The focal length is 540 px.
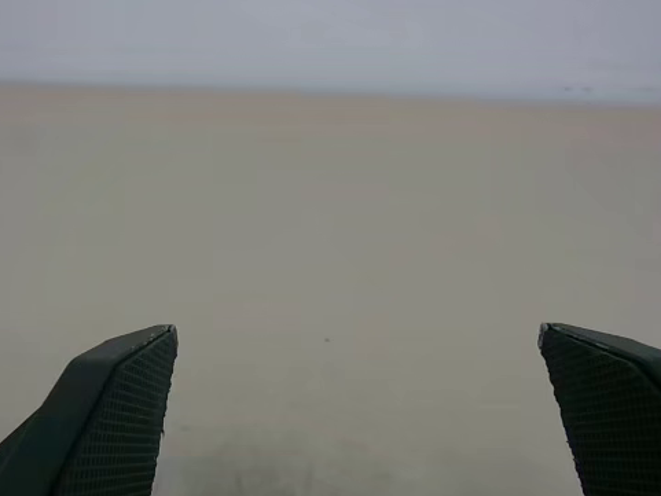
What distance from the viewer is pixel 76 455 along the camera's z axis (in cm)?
6.0

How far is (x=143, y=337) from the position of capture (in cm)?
9.0

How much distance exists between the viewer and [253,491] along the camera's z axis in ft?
0.49

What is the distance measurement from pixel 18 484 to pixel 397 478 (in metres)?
0.12

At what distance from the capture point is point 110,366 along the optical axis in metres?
0.07

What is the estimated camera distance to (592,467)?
0.286 feet

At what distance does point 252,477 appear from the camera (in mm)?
155

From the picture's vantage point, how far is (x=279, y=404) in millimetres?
177

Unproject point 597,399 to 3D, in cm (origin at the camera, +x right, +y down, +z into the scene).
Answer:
(4.2, 2.4, 8.7)

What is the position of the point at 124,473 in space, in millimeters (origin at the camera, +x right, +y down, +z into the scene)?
(-29, 32, 74)

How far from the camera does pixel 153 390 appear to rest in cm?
8.8

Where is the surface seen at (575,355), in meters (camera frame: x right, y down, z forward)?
(0.041, 0.018, 0.094)

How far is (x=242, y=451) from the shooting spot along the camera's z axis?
6.35 inches

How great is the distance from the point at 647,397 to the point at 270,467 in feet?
0.37
